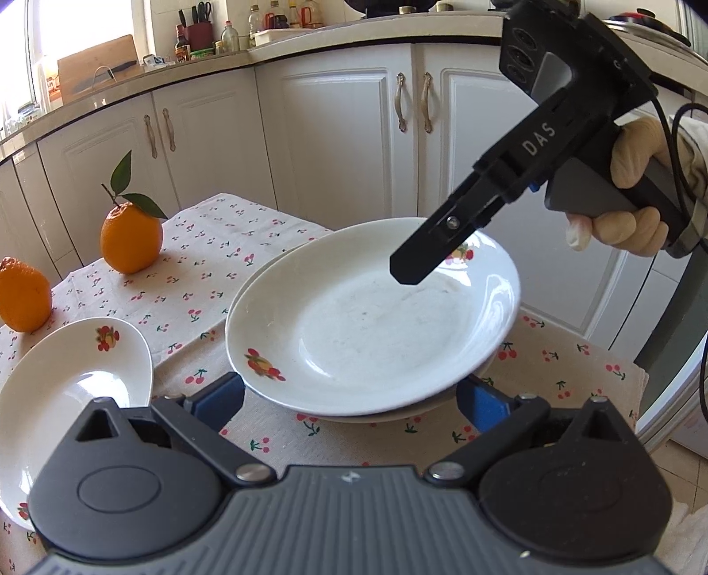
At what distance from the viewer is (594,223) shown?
0.490 feet

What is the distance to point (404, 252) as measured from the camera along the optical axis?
145 mm

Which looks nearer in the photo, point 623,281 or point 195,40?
point 623,281

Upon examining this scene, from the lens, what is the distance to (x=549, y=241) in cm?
60.6

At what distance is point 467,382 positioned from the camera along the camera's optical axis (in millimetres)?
124

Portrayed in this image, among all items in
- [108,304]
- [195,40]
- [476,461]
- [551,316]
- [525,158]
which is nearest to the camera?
[476,461]

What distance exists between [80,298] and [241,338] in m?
0.283

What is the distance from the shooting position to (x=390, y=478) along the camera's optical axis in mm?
58

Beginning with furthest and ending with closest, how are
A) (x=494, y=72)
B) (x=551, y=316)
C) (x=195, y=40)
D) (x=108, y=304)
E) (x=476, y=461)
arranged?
(x=195, y=40)
(x=551, y=316)
(x=494, y=72)
(x=108, y=304)
(x=476, y=461)

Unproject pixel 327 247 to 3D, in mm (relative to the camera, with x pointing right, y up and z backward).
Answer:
(-18, 37, -245)

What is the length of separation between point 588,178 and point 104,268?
499 mm

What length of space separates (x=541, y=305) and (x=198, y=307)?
0.731 metres

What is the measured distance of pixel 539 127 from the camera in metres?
0.098

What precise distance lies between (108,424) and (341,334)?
141mm

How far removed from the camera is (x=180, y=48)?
94.4 centimetres

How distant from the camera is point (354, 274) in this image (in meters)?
0.240

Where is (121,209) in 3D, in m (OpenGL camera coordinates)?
(-0.253, 0.097, -0.291)

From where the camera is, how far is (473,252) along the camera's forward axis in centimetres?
19.5

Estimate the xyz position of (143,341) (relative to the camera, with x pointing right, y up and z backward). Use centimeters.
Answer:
(-14.2, -3.0, -19.2)

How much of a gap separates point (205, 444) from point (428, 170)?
773 mm

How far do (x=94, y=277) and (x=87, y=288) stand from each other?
0.025m

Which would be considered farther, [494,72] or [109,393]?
[494,72]

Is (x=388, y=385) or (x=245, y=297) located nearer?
(x=388, y=385)
